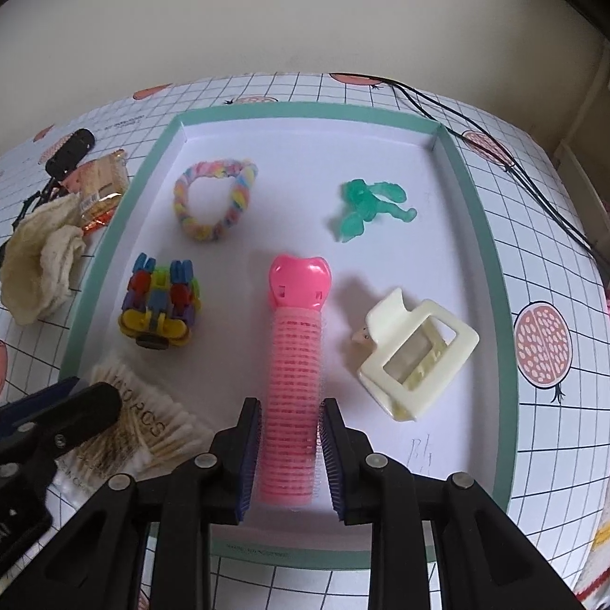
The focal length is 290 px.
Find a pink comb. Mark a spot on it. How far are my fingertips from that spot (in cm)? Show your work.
Where the fingertips would meet: at (287, 410), depth ≈ 12.9 cm
Pink comb: at (300, 282), depth ≈ 12.2 cm
Forward = object depth - fingertip depth = 12.2 - 12.9 = -0.7 cm
Right of the fingertips ≈ 0.5 cm
Down from the fingertips ≈ -5.7 cm
Straight-line distance = √(forward² + right² + down²) = √((-0.7)² + 0.5² + (-5.7)²) = 5.8 cm
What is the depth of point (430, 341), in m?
0.137
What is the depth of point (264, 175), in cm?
18.6
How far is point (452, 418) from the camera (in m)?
0.128
